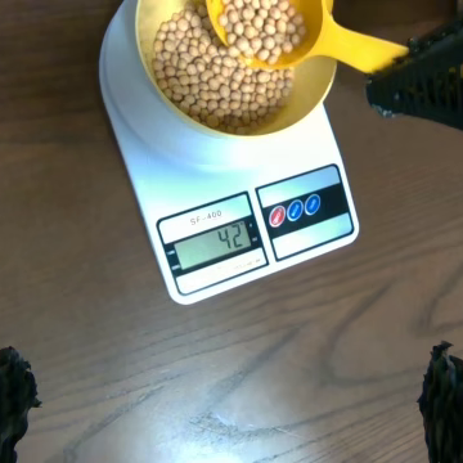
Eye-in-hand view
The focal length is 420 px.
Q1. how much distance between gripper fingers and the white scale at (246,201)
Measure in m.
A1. 0.206

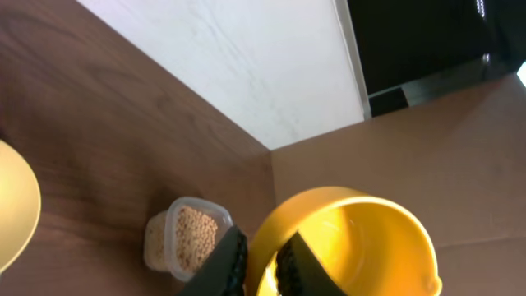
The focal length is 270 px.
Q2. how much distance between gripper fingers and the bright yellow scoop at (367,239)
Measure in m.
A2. 0.064

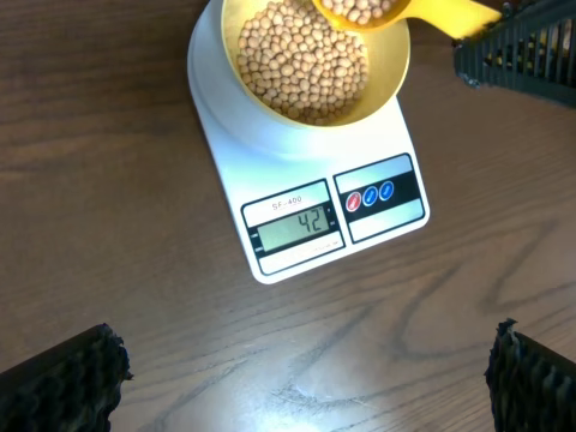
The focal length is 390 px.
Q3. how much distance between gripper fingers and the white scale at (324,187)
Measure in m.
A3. 0.206

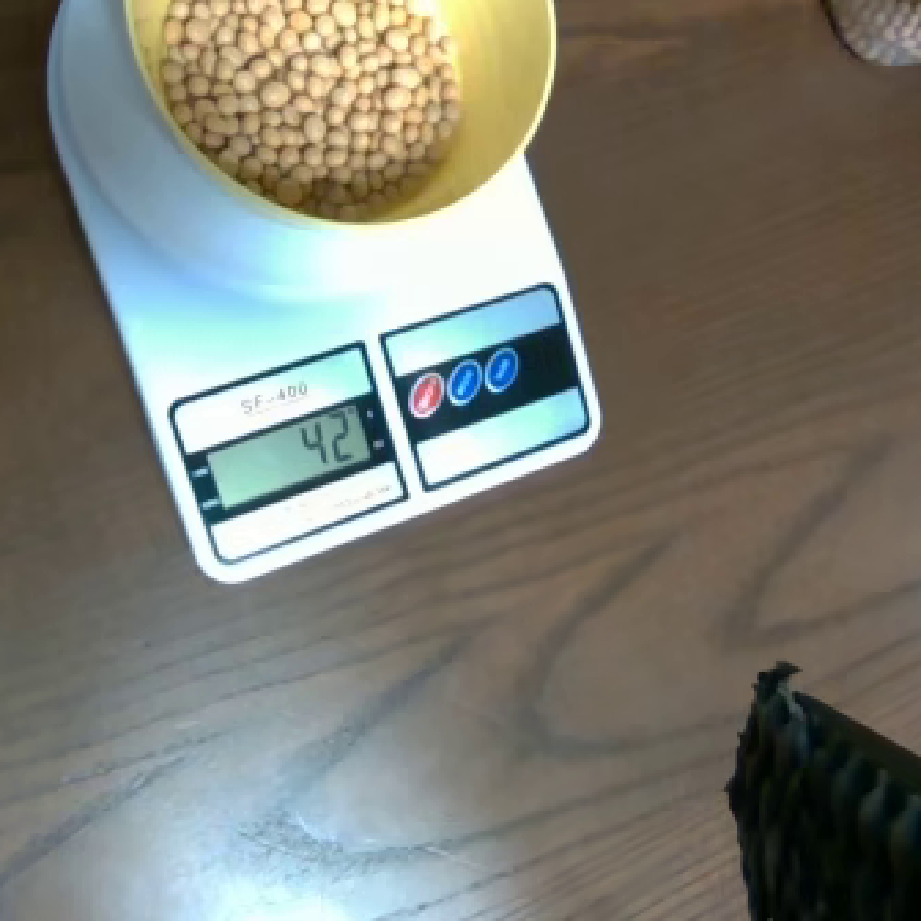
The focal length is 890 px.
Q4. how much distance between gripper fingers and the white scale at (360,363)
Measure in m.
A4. 0.206

